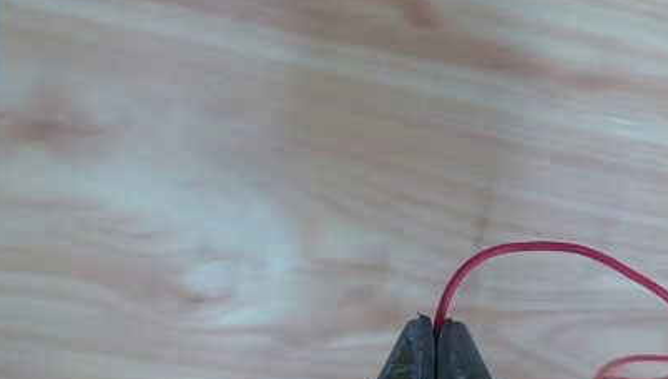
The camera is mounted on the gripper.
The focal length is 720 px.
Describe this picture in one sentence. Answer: A dark two-fingered gripper at the bottom edge holds a thin red cable above a pale surface with a wood grain.
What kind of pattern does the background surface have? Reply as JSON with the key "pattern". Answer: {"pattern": "wood grain"}
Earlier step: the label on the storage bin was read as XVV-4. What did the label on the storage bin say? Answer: The label on the storage bin said XVV-4.
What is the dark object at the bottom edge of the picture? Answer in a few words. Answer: The gripper's two fingers
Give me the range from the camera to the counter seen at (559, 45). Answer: 0.211 m
